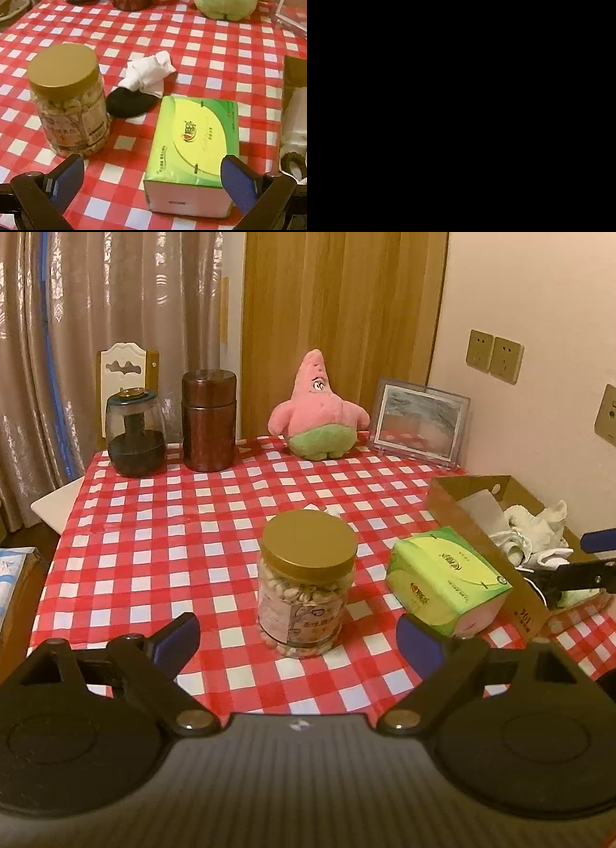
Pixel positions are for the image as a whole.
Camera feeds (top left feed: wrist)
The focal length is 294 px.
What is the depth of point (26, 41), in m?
0.65
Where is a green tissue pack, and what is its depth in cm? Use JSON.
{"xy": [195, 140], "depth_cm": 31.5}
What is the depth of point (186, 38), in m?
0.63
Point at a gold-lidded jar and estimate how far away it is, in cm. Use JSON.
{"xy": [69, 101], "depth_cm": 33.9}
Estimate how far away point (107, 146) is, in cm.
41.9
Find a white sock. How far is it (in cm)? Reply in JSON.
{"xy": [149, 75], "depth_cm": 46.7}
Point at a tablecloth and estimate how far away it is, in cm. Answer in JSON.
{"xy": [193, 38], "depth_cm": 63.0}
